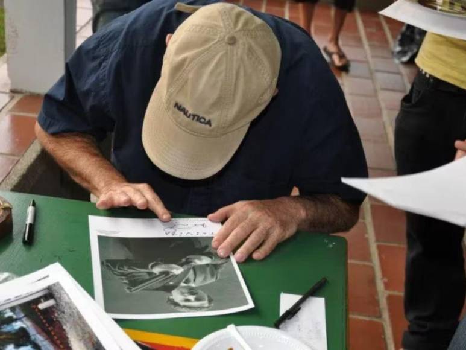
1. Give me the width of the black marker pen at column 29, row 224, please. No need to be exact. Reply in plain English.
The width of the black marker pen at column 29, row 224 is 1 cm.
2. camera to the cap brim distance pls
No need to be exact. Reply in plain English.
The z-distance from the camera to the cap brim is 147 cm.
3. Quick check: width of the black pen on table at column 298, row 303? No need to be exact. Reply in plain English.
The breadth of the black pen on table at column 298, row 303 is about 1 cm.
